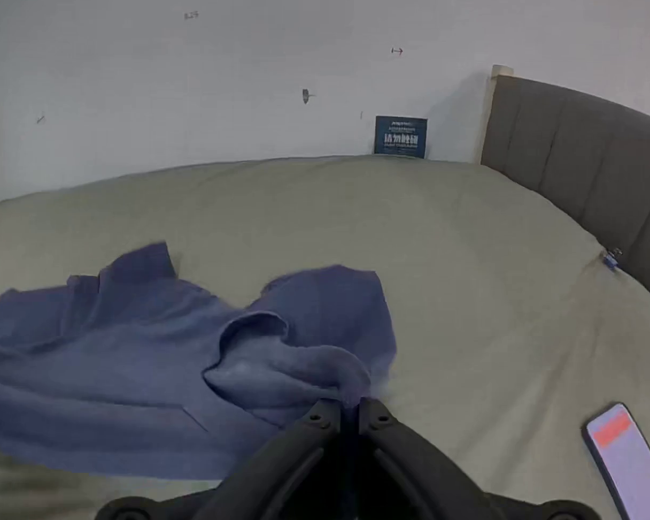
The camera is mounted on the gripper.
Question: Depth to the spot at pixel (609, 255), please.
Answer: 37.3 centimetres.

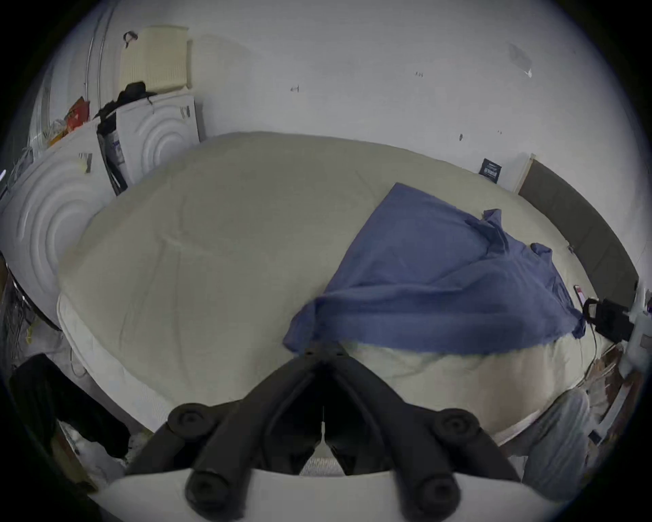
Question: Depth to the spot at pixel (236, 141), please.
Answer: 72.1 centimetres.

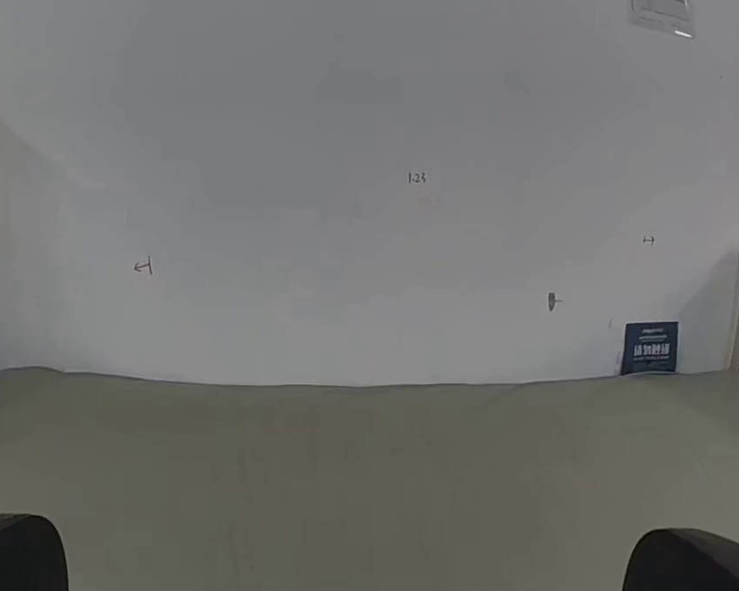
Question: Depth to the spot at pixel (117, 394), please.
Answer: 98.3 centimetres.

